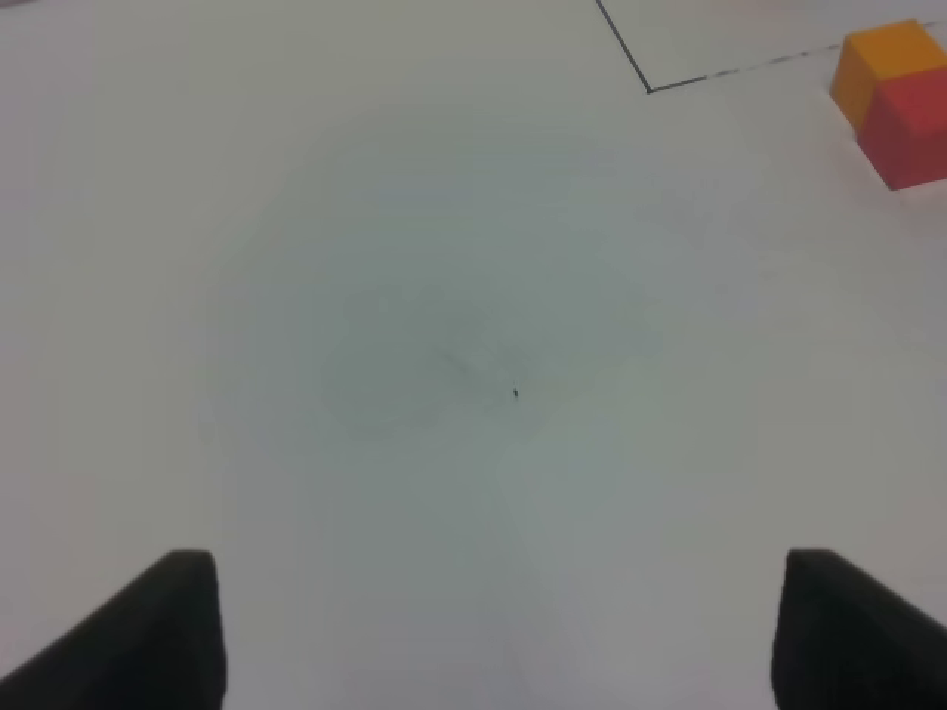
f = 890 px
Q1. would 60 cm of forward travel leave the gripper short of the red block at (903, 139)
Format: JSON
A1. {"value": false}

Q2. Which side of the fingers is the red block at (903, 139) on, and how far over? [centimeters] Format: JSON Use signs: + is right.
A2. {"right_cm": 21.2}

